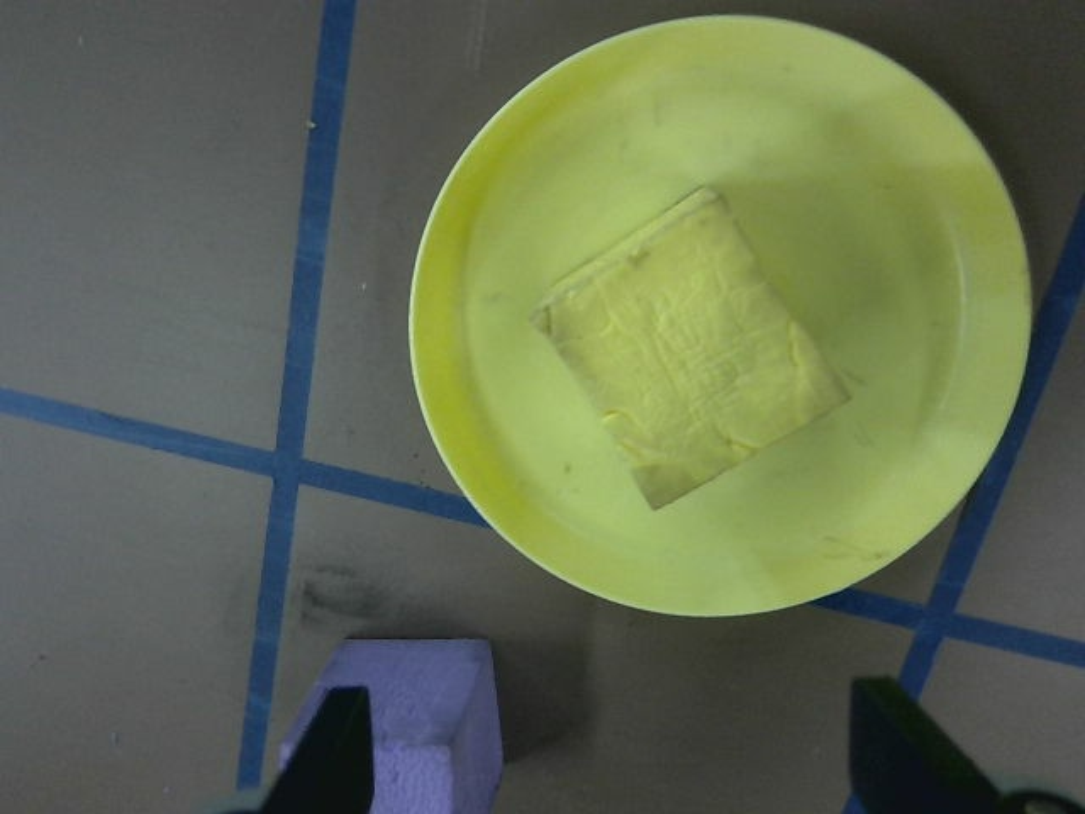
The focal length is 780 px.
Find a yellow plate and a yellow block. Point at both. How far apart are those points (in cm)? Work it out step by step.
Yellow plate: at (509, 189), depth ≈ 24.4 cm
Yellow block: at (690, 348), depth ≈ 19.6 cm
Gap in the image plane ≈ 7.1 cm
Depth gap = 24.4 - 19.6 = 4.8 cm
Total distance = sqrt(gap in the image plane^2 + depth gap^2) = sqrt(7.1^2 + 4.8^2) = 8.6 cm
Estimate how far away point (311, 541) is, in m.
0.29
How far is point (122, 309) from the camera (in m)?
0.27
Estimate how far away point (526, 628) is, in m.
0.29
